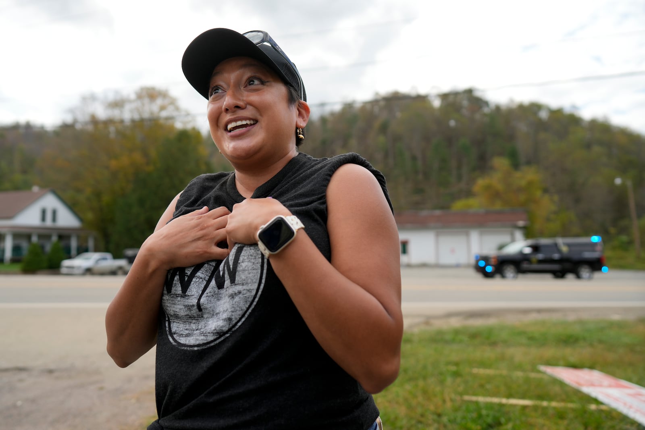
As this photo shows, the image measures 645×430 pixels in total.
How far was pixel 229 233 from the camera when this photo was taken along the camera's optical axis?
1.33 m

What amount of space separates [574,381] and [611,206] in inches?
2576

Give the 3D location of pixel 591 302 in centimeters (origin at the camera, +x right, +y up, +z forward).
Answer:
(703, -230, 1211)

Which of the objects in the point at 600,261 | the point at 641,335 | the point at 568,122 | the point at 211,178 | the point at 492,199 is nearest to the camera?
the point at 211,178

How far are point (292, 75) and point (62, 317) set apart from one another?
383 inches

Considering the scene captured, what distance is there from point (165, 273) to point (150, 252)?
0.08 meters

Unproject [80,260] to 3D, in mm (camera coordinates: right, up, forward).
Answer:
(-13441, -2525, 25688)

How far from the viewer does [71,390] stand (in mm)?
4648

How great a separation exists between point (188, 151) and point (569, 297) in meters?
28.5

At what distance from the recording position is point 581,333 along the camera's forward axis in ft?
24.1

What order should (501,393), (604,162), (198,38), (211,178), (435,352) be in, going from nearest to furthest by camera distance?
(198,38) < (211,178) < (501,393) < (435,352) < (604,162)

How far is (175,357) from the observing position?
1310mm

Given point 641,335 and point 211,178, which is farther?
point 641,335

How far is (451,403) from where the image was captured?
3938mm

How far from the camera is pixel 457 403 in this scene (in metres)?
3.96

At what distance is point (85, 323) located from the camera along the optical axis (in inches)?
339

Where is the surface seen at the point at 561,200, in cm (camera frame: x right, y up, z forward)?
(3180, 193, 6159)

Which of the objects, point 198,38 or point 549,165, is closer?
point 198,38

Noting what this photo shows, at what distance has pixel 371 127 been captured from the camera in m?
42.3

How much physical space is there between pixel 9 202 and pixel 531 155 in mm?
72887

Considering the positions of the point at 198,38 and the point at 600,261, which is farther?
the point at 600,261

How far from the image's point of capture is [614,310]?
432 inches

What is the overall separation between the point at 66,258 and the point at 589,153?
212 feet
